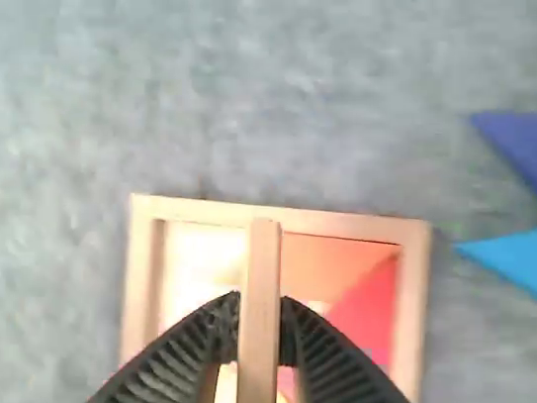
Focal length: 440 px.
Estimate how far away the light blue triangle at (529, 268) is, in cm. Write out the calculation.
Physical span ≈ 2.3 cm
Edge pixels: (523, 232), (535, 296)
Span in the image = √((535 - 523)² + (296 - 232)²) = 65 px
Depth = focal length × physical span / span in the image = 440 × 2.3 / 65 = 15.6 cm
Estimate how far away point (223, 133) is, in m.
0.19
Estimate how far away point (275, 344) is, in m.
0.11
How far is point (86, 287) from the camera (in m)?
0.21
